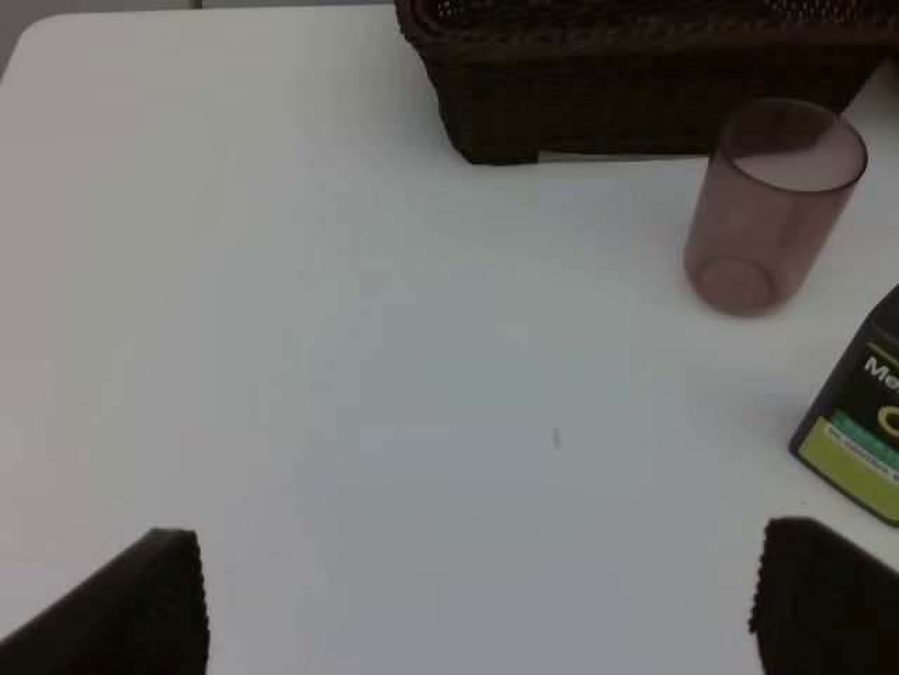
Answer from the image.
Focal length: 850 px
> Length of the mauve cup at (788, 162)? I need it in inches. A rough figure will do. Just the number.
5
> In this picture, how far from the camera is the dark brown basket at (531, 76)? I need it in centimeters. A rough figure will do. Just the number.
50
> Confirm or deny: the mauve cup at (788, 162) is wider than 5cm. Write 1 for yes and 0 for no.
1
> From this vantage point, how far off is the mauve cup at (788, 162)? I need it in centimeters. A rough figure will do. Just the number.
44
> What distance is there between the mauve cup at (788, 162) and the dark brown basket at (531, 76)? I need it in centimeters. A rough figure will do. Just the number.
15
